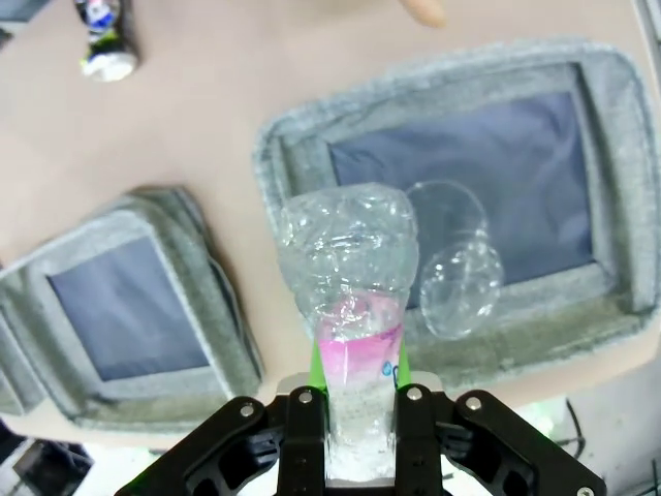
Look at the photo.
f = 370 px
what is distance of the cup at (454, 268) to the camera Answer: 31.4 cm
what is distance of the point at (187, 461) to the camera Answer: 8.4 cm
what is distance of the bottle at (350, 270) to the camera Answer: 11.8 cm
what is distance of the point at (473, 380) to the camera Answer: 26.3 cm
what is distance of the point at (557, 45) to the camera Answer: 18.3 cm
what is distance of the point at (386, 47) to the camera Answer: 26.5 cm
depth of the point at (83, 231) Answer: 26.9 cm
